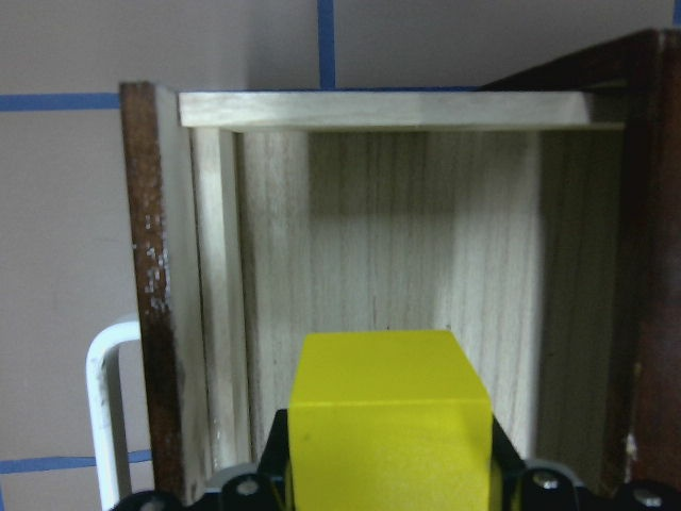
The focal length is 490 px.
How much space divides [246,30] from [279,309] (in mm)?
190

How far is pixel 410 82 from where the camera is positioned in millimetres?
321

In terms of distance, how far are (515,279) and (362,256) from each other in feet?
0.225

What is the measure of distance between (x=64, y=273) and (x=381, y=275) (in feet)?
0.735

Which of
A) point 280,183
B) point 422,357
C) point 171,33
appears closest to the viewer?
point 422,357

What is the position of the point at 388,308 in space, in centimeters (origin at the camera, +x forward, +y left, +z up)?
(21.5, -2.0, -2.2)

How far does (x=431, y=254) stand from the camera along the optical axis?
212 mm

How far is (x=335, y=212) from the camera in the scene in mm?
205

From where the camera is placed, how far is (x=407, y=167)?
0.668ft

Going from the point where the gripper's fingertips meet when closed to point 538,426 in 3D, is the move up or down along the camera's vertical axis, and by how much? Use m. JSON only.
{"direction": "down", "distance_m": 0.022}

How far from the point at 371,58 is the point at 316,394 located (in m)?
0.249

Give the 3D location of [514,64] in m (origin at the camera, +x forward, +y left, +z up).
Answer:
(0.327, -0.113, 0.128)

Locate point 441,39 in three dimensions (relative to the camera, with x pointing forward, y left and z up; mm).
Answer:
(319, -63, 141)

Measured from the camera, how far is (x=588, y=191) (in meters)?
0.212

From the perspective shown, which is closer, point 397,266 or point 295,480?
point 295,480

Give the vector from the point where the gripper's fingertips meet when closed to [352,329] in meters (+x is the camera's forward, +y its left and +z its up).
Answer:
(0.055, 0.008, 0.026)

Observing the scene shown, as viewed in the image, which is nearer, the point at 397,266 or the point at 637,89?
the point at 637,89

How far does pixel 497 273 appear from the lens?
21.6 cm

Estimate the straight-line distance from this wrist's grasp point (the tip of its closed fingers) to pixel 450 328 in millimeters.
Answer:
73

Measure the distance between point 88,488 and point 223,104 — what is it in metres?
0.326

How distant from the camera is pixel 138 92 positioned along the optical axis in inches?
4.96

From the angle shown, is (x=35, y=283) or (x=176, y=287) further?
(x=35, y=283)

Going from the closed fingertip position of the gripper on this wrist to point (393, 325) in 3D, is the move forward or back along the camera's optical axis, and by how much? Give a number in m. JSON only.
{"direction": "forward", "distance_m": 0.056}

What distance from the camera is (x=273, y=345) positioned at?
0.700 ft

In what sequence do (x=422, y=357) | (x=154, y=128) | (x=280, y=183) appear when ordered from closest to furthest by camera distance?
(x=154, y=128) → (x=422, y=357) → (x=280, y=183)

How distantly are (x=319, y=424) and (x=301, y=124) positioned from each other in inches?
3.39

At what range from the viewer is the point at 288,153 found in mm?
199
